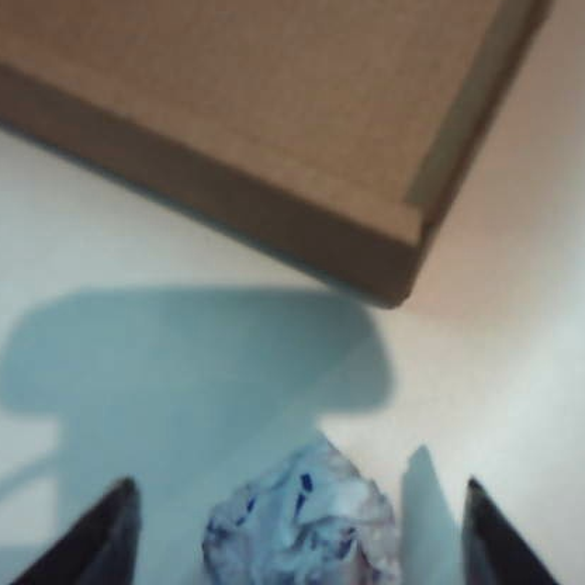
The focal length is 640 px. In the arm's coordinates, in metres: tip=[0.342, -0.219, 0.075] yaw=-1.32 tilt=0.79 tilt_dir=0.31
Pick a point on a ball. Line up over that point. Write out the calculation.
Ball: pixel (304, 530)
Spot straight below the gripper: (317, 490)
Gap right in the picture ≈ -0.002 m
Gap up in the picture ≈ -0.007 m
Picture right, in the arm's axes = (cos(yaw), sin(yaw)) = (cos(-1.32), sin(-1.32)) = (0.248, -0.969)
Picture up, in the arm's axes = (-sin(yaw), cos(yaw)) = (0.969, 0.248)
Move = gap right × picture right + gap up × picture up = -0.002 × (0.248, -0.969) + (-0.007) × (0.969, 0.248) = (-0.007, 0.000) m
Target = tip + move = (0.342, -0.219) + (-0.007, 0.000) = (0.335, -0.219) m
Distance to move = √((-0.007)² + 0.000²) = 0.007 m
Lined up before moving (within 0.02 m)? 0.007 < 0.02, so yes
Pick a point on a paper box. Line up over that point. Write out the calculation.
Paper box: pixel (322, 148)
Spot straight below the gripper: (317, 490)
Gap right in the picture ≈ -0.004 m
Gap up in the picture ≈ 0.074 m
Picture right, in the arm's axes = (cos(yaw), sin(yaw)) = (cos(-1.32), sin(-1.32)) = (0.248, -0.969)
Picture up, in the arm's axes = (-sin(yaw), cos(yaw)) = (0.969, 0.248)
Move = gap right × picture right + gap up × picture up = -0.004 × (0.248, -0.969) + 0.074 × (0.969, 0.248) = (0.071, 0.022) m
Target = tip + move = (0.342, -0.219) + (0.071, 0.022) = (0.413, -0.197) m
Distance to move = √(0.071² + 0.022²) = 0.074 m
Lined up before moving (within 0.02 m)? 0.074 ≥ 0.02, so no
